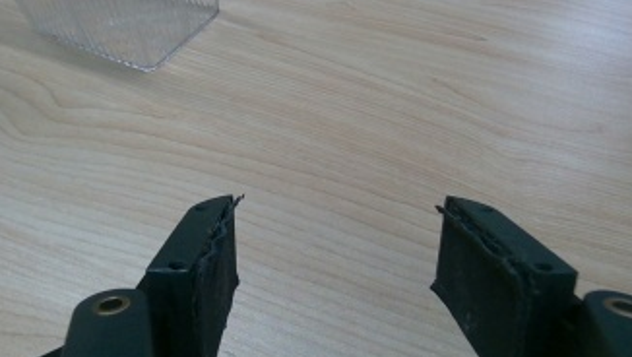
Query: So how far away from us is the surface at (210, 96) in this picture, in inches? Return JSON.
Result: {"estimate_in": 9.5}
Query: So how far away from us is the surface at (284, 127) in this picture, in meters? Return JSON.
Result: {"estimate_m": 0.229}
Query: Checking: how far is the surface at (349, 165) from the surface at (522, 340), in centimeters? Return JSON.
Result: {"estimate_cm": 14.7}
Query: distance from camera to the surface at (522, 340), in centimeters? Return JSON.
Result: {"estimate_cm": 7.3}
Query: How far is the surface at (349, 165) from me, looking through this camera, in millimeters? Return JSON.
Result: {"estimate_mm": 215}
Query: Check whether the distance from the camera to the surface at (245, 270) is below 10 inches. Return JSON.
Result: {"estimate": true}
